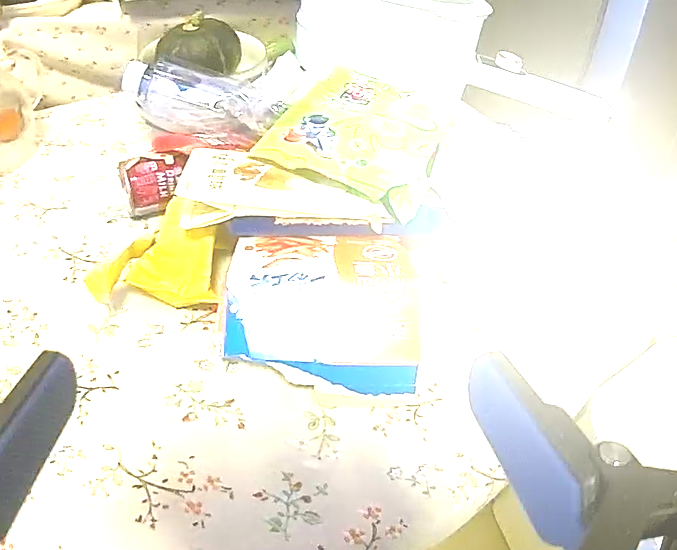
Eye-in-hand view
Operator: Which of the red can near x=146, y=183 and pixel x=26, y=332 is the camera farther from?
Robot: The red can near x=146, y=183.
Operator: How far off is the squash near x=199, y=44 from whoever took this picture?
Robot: 43.0 centimetres.
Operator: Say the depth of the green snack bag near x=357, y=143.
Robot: 36.5 centimetres.
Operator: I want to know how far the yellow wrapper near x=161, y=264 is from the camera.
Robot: 32.1 centimetres.
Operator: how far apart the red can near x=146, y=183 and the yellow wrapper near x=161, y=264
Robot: 8.0 centimetres.
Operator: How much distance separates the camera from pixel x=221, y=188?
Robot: 30.6 centimetres.
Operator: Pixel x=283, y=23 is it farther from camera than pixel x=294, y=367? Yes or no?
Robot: Yes.
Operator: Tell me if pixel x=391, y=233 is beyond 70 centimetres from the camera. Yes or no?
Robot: No.
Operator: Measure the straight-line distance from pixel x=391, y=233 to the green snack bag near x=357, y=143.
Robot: 7.7 centimetres.
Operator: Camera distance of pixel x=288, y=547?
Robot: 22.4 centimetres.
